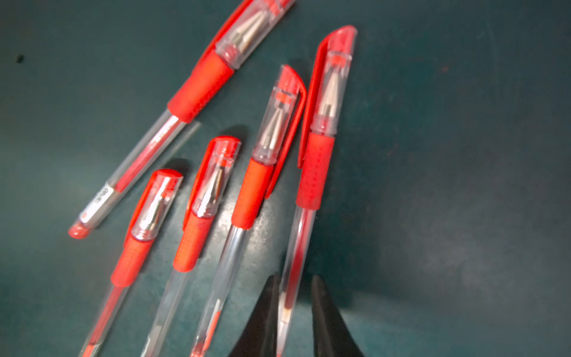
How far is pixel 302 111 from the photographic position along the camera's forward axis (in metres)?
0.087

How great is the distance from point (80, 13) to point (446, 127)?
16.6cm

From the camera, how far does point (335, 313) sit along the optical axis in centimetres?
7.0

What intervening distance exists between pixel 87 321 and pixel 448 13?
0.777 feet

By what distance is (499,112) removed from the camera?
0.262 ft

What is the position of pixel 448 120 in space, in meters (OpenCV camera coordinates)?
(0.064, -0.021, 0.082)

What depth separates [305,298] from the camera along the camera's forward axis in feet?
0.339

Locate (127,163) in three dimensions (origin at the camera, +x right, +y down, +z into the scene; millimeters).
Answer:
(-77, -5, 93)

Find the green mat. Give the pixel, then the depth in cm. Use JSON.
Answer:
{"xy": [463, 185], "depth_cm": 8.6}

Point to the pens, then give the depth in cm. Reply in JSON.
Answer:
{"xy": [315, 167], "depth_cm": 8.3}

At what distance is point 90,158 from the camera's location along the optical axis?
4.01 inches

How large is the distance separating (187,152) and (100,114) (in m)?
0.046

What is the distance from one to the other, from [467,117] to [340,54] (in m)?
0.057

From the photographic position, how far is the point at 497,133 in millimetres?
81

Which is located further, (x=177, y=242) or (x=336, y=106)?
(x=177, y=242)

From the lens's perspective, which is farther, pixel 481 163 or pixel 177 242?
pixel 177 242

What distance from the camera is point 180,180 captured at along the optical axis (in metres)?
0.094

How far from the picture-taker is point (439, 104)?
3.22 inches
